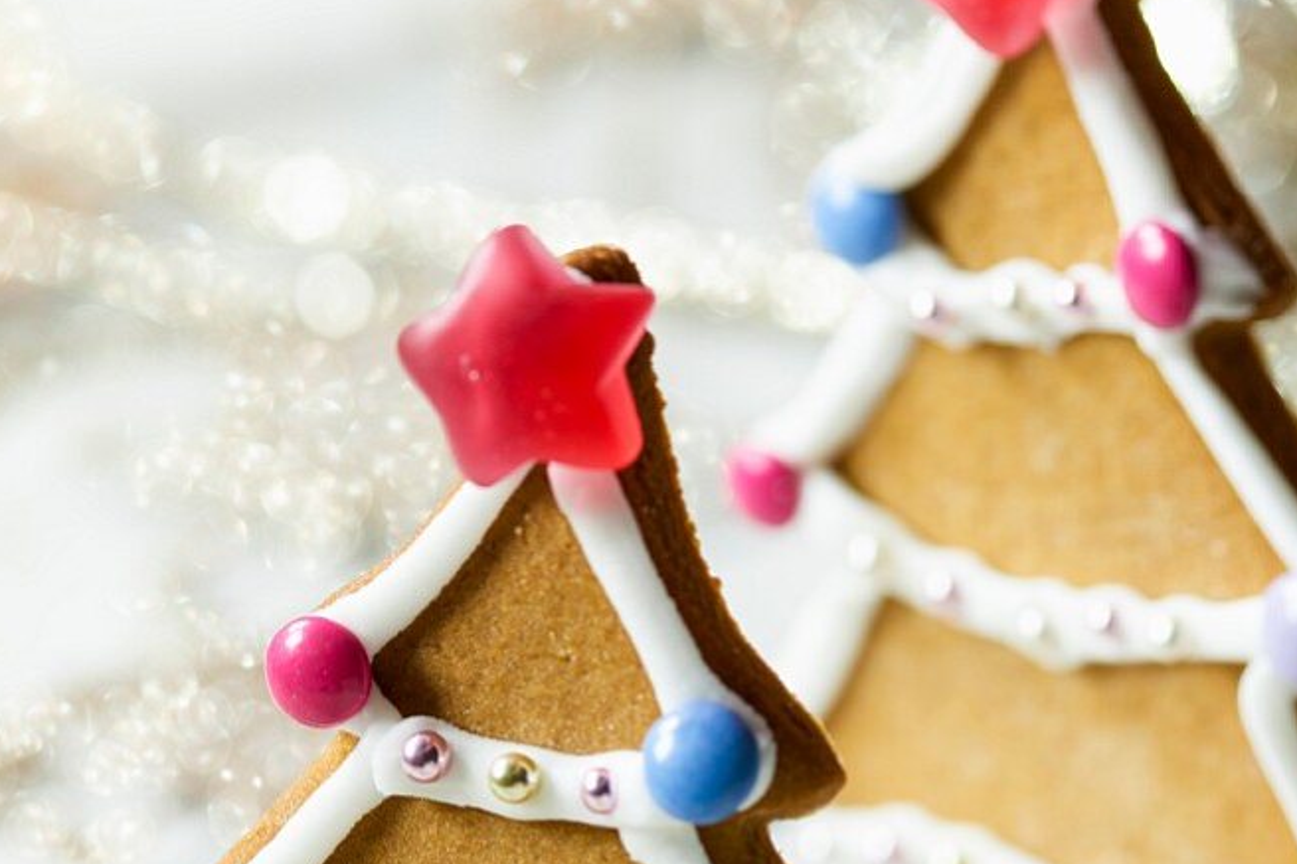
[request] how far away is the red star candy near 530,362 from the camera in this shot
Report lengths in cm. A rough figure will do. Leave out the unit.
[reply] 38
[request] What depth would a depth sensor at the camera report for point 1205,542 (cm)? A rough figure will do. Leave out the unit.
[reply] 47
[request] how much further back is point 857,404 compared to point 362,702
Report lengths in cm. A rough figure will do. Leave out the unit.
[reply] 10
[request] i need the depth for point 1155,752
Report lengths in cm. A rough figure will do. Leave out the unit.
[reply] 48
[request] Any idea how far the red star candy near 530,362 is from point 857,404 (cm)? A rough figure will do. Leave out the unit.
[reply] 12
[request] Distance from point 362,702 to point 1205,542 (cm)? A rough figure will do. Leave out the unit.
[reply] 11
